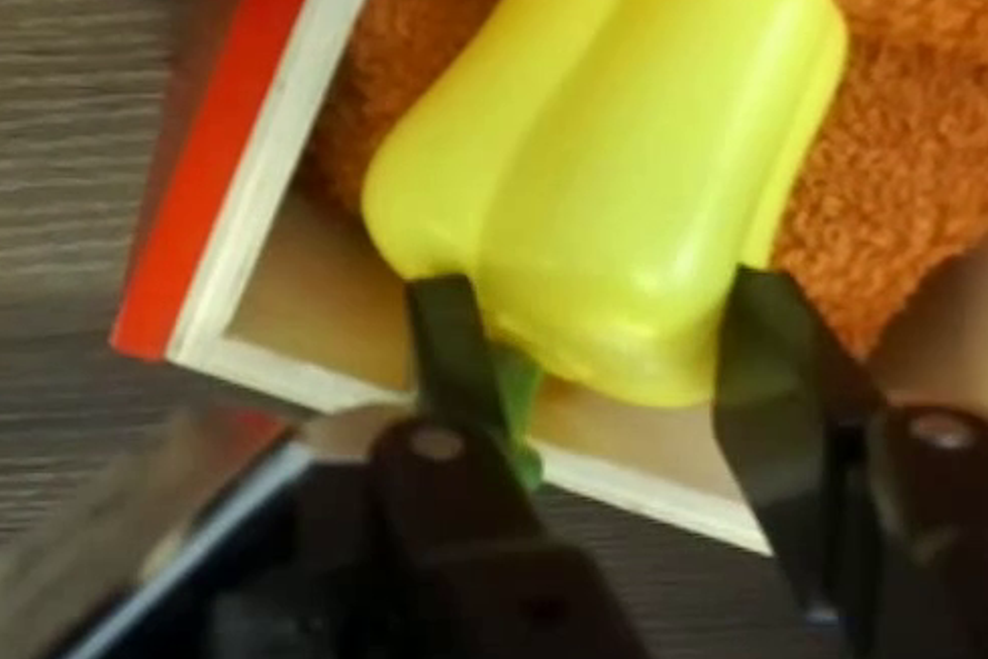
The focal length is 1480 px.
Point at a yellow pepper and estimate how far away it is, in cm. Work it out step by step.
Pixel: (588, 164)
Opposite edges: (459, 57), (787, 193)
Size in pixels = sqrt((787 - 459)^2 + (193 - 57)^2) = 355 px
True size: about 4.1 cm
Distance = focal length * true size / size in pixels = 1480 * 4.1 / 355 = 17.1 cm
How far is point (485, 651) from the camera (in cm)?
9.2
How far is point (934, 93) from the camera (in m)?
0.196
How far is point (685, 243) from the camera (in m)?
0.160
